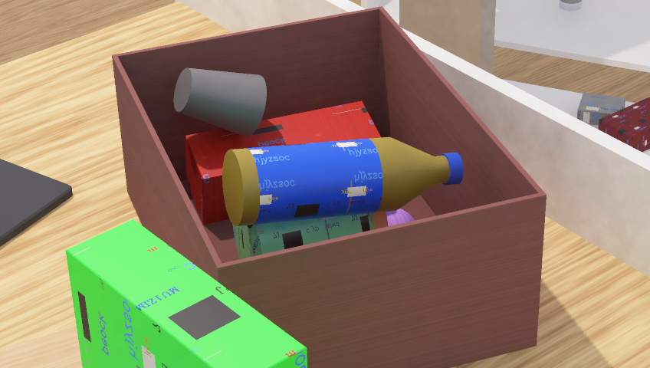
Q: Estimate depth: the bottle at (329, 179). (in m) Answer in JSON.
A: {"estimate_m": 1.35}
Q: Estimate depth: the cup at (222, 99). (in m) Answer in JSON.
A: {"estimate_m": 1.54}
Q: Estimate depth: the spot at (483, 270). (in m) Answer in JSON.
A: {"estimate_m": 1.34}
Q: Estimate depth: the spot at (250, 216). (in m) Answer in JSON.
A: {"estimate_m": 1.34}
